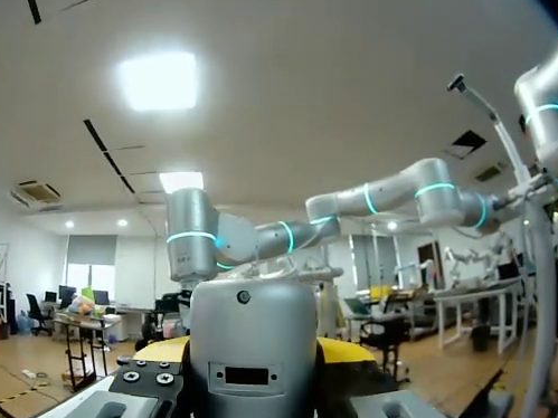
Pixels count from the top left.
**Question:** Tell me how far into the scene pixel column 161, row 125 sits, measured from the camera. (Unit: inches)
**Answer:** 82.1 inches

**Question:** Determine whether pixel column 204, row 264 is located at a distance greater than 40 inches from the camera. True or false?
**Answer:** false

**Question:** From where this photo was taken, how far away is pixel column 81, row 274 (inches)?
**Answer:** 141.8 inches

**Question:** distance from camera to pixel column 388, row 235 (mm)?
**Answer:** 4961 millimetres

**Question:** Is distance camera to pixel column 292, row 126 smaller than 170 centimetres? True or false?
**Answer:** false

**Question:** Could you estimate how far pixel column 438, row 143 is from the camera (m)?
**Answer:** 2.612 metres

